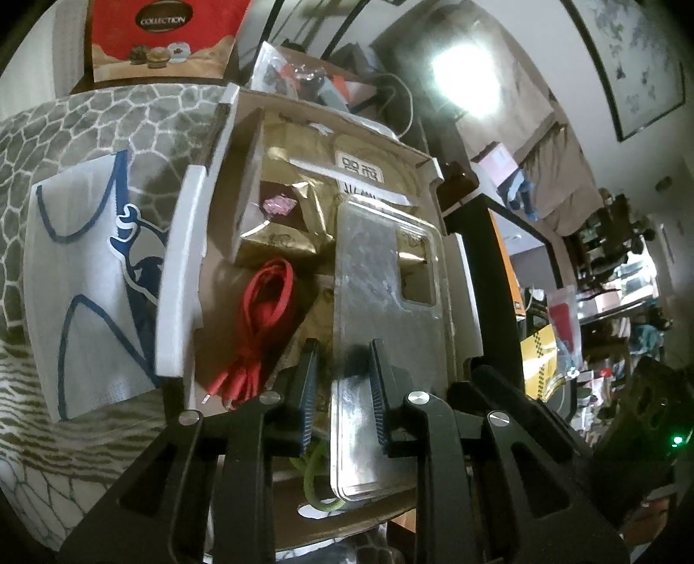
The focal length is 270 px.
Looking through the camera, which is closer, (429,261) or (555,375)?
(429,261)

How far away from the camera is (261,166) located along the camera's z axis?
12.5 cm

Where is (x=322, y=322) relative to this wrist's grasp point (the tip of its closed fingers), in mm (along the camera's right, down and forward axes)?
(-10, -14, 0)

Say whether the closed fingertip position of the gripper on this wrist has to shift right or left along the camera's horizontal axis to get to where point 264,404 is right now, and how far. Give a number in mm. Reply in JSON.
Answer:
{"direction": "left", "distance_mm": 24}

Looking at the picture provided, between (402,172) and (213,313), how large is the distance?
162mm

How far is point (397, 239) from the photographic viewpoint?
156mm

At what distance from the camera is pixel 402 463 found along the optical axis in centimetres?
10.5

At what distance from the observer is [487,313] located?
0.253 meters

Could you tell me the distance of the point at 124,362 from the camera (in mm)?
108

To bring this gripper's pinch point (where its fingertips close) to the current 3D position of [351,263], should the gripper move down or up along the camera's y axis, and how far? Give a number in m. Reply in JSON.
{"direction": "up", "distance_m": 0.043}

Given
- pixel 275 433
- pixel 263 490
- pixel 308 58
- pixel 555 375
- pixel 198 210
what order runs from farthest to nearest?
pixel 308 58
pixel 555 375
pixel 198 210
pixel 275 433
pixel 263 490

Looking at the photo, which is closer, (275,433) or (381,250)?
(275,433)

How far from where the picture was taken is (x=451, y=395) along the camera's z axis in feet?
0.435

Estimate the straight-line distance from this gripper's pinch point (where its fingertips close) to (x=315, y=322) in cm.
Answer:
2.0

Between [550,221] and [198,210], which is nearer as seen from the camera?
[198,210]

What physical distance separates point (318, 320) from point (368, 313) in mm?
25

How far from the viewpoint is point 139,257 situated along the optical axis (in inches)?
5.05

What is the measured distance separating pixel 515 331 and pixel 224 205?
27.4 cm

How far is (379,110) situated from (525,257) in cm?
49.8

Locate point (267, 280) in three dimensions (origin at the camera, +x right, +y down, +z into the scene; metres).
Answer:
(-0.043, 0.000, 0.147)

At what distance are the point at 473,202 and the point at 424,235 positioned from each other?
0.161 m

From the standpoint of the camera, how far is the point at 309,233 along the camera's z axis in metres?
0.141

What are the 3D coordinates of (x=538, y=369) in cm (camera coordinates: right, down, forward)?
(27.1, 12.5, 28.7)

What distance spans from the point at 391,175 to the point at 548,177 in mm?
1343

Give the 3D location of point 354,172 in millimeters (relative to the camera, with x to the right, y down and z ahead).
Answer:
(6, -65, 153)

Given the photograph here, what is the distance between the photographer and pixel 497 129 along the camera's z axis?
72.2 cm

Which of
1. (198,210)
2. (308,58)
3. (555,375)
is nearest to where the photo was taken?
(198,210)
